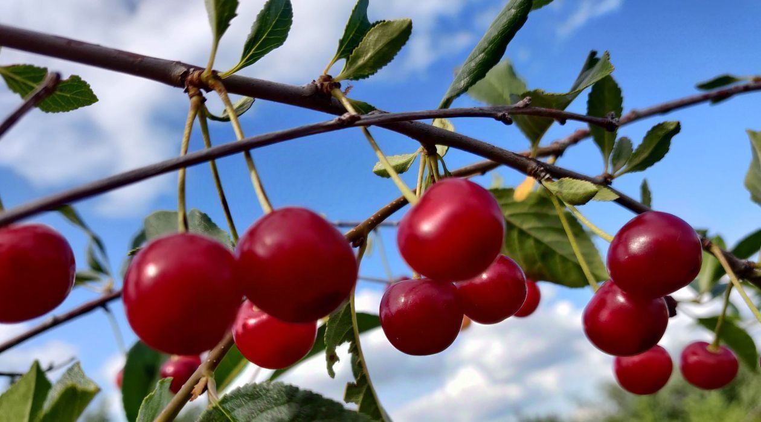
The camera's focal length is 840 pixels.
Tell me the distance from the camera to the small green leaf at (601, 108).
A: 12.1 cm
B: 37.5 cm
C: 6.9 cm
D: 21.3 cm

D

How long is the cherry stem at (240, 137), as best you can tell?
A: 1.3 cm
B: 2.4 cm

B

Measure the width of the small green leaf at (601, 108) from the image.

0.9 cm

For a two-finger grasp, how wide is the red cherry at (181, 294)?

1.8 cm

